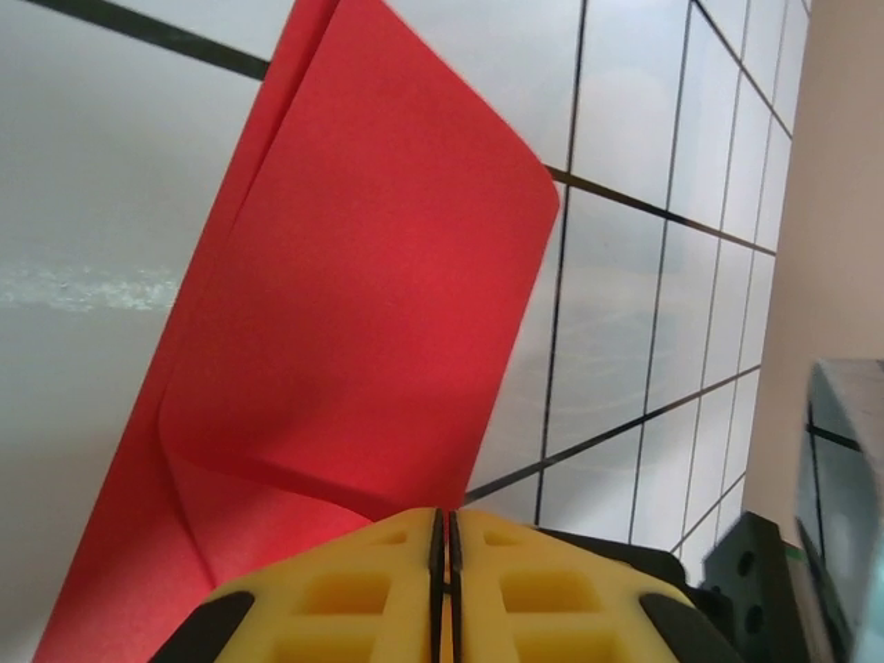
Follow the gripper's pointing line: does it get within 0.6 in of the red paper sheet located at x=318, y=394?
A. Yes
B. No
B.
After going 0.5 in forward, am I still short of the red paper sheet located at x=318, y=394?
A. Yes
B. No
A.
